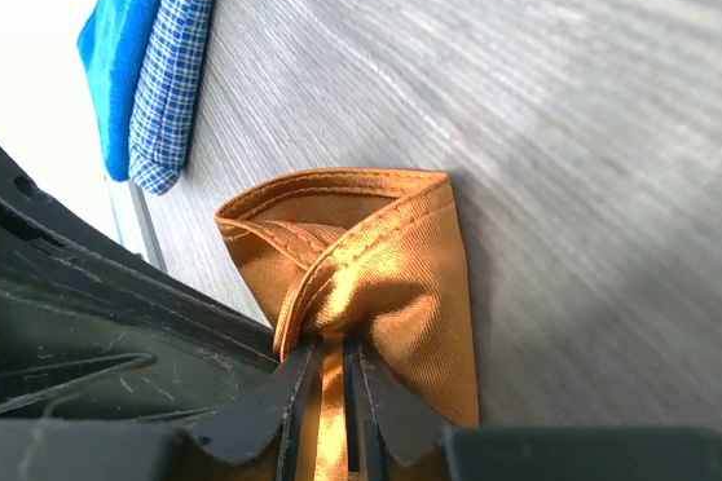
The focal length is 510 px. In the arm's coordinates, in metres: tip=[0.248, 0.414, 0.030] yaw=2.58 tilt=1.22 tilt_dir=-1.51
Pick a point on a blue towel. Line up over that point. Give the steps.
Blue towel: pixel (111, 44)
Where the gripper would land: (329, 351)
Offset right in the picture ≈ -0.197 m
Offset up in the picture ≈ 0.162 m
Picture right, in the arm's axes = (cos(yaw), sin(yaw)) = (cos(2.58), sin(2.58)) = (-0.846, 0.533)
Picture up, in the arm's axes = (-sin(yaw), cos(yaw)) = (-0.533, -0.846)
Move = offset right * picture right + offset up * picture up = -0.197 * (-0.846, 0.533) + 0.162 * (-0.533, -0.846) = (0.080, -0.242) m
Target = tip + move = (0.248, 0.414) + (0.080, -0.242) = (0.328, 0.172) m
Length of the move = sqrt(0.080^2 + (-0.242)^2) = 0.255 m
Lined up to begin with (within 0.02 m)? 0.255 >= 0.02, so no
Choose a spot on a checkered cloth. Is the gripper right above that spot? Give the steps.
Checkered cloth: pixel (170, 76)
Where the gripper would land: (329, 351)
Offset right in the picture ≈ -0.152 m
Offset up in the picture ≈ 0.131 m
Picture right, in the arm's axes = (cos(yaw), sin(yaw)) = (cos(2.58), sin(2.58)) = (-0.846, 0.533)
Picture up, in the arm's axes = (-sin(yaw), cos(yaw)) = (-0.533, -0.846)
Move = offset right * picture right + offset up * picture up = -0.152 * (-0.846, 0.533) + 0.131 * (-0.533, -0.846) = (0.059, -0.192) m
Target = tip + move = (0.248, 0.414) + (0.059, -0.192) = (0.307, 0.222) m
Length of the move = sqrt(0.059^2 + (-0.192)^2) = 0.201 m
Lined up (within 0.02 m)? 0.201 >= 0.02, so no
